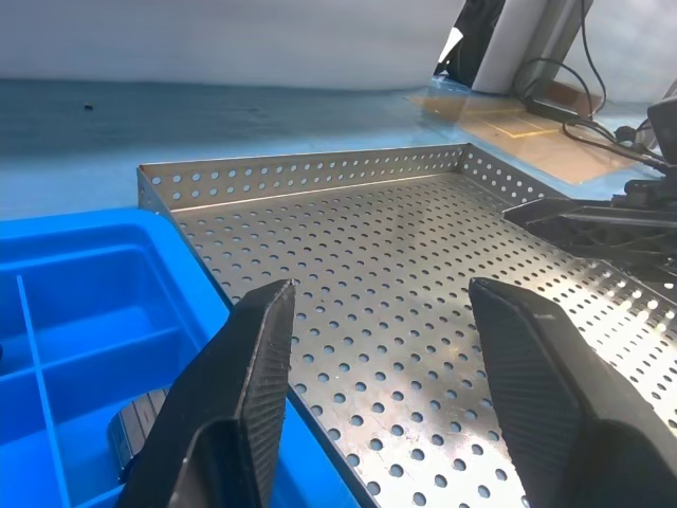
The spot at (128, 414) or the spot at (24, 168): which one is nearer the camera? The spot at (128, 414).
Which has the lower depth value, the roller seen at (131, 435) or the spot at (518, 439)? The spot at (518, 439).
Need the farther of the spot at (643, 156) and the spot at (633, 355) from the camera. The spot at (643, 156).
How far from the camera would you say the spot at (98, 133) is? 15.3 inches.
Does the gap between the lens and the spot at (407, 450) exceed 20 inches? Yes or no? No.
